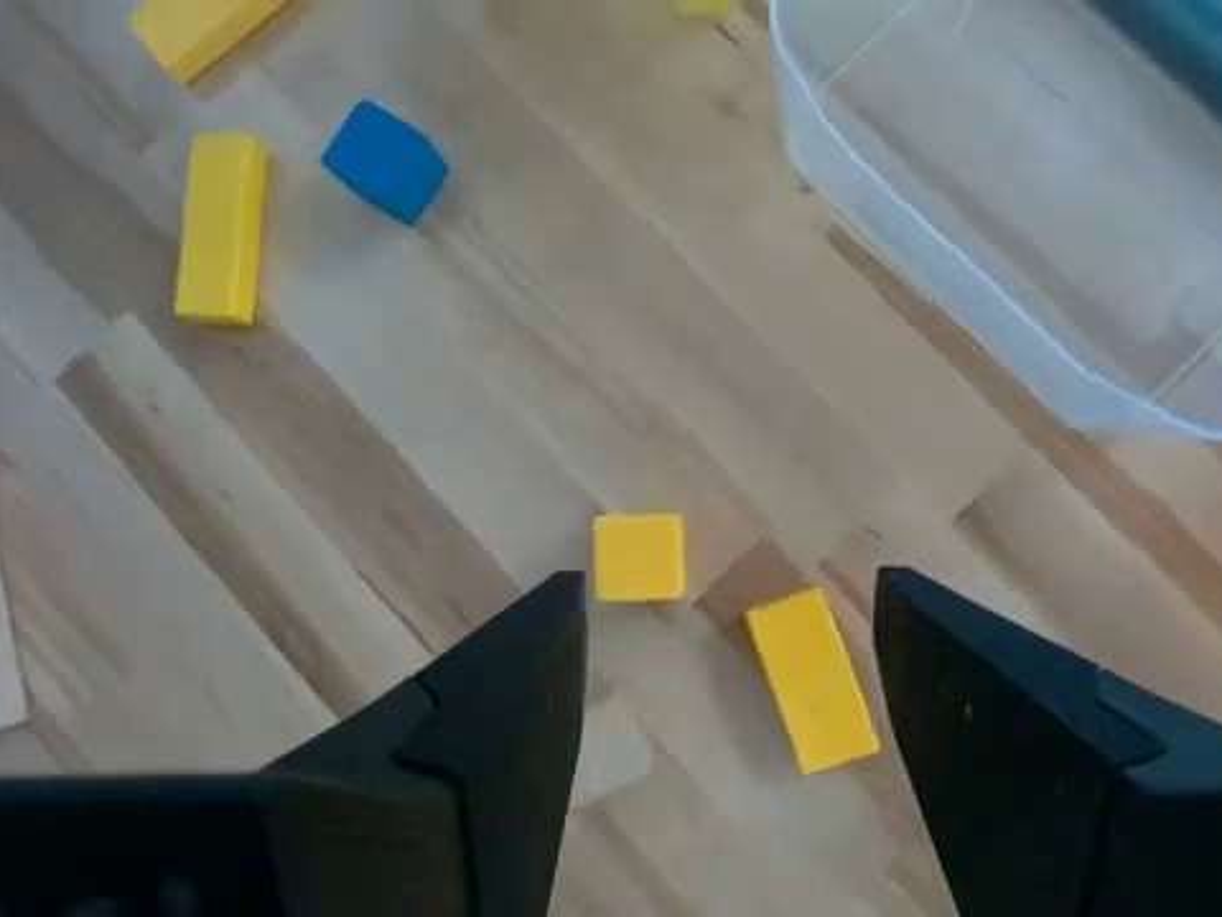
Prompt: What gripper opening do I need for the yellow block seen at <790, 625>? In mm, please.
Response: 28 mm

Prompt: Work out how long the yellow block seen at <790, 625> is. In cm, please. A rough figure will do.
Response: 6 cm

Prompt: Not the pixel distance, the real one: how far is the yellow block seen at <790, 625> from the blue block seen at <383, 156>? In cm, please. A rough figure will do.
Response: 23 cm

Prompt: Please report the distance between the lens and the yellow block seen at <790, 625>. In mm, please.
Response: 297 mm

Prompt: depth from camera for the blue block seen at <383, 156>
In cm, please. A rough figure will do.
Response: 31 cm

